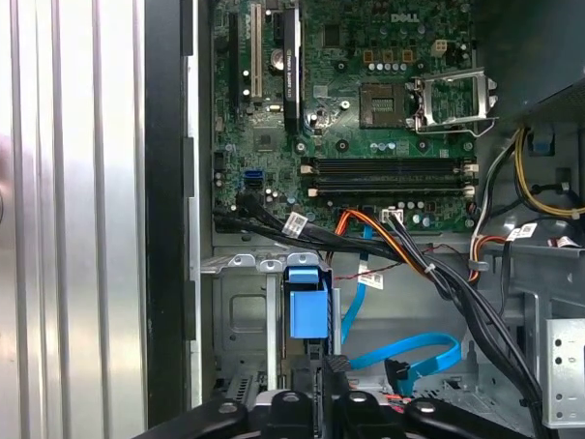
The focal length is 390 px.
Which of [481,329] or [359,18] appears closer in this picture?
[481,329]

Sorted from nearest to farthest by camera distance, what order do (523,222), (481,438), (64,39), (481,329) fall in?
(481,438)
(481,329)
(523,222)
(64,39)

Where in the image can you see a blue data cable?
[431, 365]

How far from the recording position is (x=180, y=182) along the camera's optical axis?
0.652 feet

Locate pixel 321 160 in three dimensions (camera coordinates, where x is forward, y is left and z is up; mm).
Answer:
(348, -26, 54)

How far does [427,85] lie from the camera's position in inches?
13.86

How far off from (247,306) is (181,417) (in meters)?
0.27

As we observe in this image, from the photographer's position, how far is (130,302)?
1.217 ft

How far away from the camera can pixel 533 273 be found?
0.900 feet

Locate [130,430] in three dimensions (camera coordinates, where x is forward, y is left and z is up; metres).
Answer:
(0.369, 0.159, -0.207)

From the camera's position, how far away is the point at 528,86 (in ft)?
0.95

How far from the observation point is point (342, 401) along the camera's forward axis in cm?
11.3

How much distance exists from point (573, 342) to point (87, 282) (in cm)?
39.1

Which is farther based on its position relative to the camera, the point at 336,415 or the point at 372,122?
the point at 372,122

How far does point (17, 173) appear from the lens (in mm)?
374

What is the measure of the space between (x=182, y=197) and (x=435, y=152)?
0.25 meters

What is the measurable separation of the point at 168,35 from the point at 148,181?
78mm

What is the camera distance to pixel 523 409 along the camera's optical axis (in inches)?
11.73
